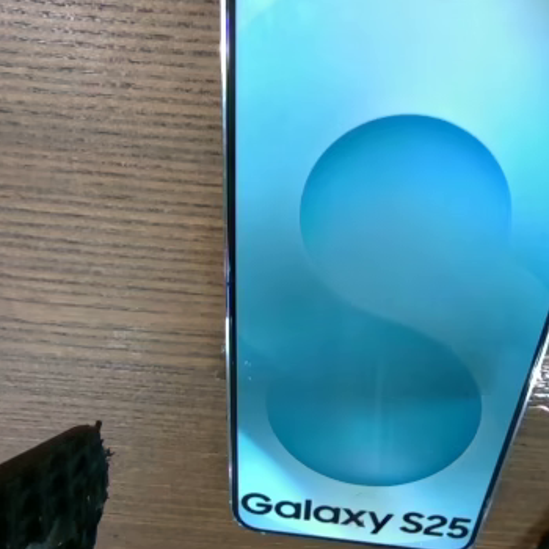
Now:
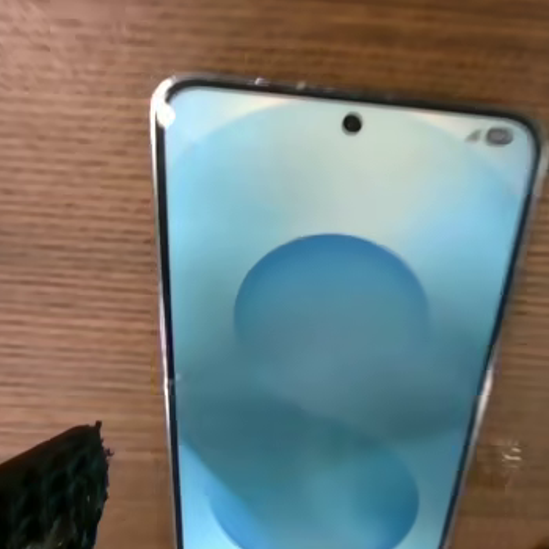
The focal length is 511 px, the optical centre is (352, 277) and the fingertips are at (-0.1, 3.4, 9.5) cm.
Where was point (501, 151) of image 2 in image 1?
out of view
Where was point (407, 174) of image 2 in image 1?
[500, 46]
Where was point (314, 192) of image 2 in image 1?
[393, 66]
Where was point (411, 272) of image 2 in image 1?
[496, 163]
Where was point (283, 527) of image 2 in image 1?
[339, 438]
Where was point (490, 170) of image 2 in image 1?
out of view
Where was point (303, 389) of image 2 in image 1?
[369, 292]
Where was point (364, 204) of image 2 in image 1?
[449, 82]
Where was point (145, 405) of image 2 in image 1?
[203, 308]
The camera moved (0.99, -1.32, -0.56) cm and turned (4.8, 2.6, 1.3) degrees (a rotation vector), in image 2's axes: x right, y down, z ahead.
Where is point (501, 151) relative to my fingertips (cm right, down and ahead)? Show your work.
Match in image 1: out of view, so can't triangulate
Estimated depth ~ 9.5 cm
Right of the camera = (x - centre x) * depth / focal length = (501 - 352) * 9.5 / 511 = 2.8 cm
Down from the camera = (y - centre y) * depth / focal length = (151 - 277) * 9.5 / 511 = -2.3 cm
From the fingertips = (right, down, depth) - fingertips = (2.8, -2.3, 9.5) - (-0.1, 3.4, 9.5) = (2.9, -5.7, 0.0) cm
Between the fingers? no
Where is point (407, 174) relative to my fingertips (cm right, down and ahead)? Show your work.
Match in image 1: (500, 46)
Lens distortion: small
Without the rotation = (500, 46) rotated by (-4.8, -2.6, -1.3) degrees = (466, 95)
Shift in y = 95 - 174 = -79 px
Pixels from centre = 95 - 277 = -182 px
Depth = (focal length * move down - pixels from centre * move ahead) / shift = (511 * (-1.32) - (-182) * (-0.56)) / (-79) = (-674.52 - 101.92) / (-79) = -776.44 / (-79) = 9.8 cm
Right of the camera = (x - centre x) * depth / focal length = (407 - 352) * 9.8 / 511 = 1.1 cm
Down from the camera = (y - centre y) * depth / focal length = (174 - 277) * 9.8 / 511 = -2.0 cm
From the fingertips = (right, down, depth) - fingertips = (1.1, -2.0, 9.8) - (-0.1, 3.4, 9.5) = (1.2, -5.4, 0.3) cm
Between the fingers? no
